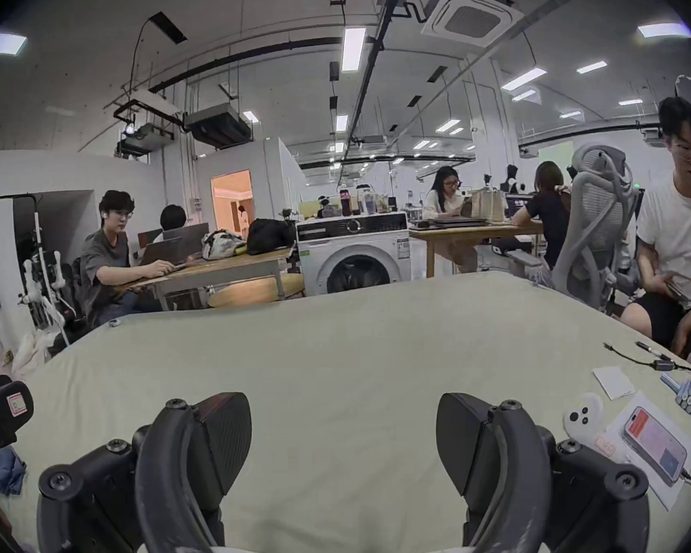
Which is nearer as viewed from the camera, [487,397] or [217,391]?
[487,397]

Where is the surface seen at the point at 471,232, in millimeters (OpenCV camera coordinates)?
(699, -251, 1214)

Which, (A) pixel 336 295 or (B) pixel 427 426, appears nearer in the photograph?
(B) pixel 427 426

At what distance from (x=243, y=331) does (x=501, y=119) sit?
717.3cm

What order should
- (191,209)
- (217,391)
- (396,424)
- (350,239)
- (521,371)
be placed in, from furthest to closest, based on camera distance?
(191,209), (350,239), (217,391), (521,371), (396,424)

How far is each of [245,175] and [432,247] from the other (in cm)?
570.9

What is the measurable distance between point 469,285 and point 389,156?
783.1 centimetres

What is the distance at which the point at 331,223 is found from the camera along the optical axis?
3.935 feet

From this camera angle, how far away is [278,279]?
1280 millimetres

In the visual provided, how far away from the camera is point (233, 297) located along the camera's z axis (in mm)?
1523

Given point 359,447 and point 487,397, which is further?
point 487,397

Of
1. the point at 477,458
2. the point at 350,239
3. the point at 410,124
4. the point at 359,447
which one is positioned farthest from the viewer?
the point at 410,124

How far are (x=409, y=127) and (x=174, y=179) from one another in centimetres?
736.8

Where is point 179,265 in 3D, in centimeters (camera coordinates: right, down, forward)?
(-86.4, -6.5, 107.3)

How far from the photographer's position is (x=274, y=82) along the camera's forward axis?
5.01 m

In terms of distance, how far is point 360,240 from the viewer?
1222 millimetres

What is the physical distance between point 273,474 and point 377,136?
349.03 inches

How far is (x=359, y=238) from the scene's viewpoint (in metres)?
1.22

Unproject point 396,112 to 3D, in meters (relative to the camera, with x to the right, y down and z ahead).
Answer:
(1.757, -5.652, 7.016)

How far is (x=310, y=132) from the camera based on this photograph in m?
7.02

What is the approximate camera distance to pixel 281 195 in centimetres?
575.1

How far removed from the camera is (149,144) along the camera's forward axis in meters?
3.80

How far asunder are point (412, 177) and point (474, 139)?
102.24 inches
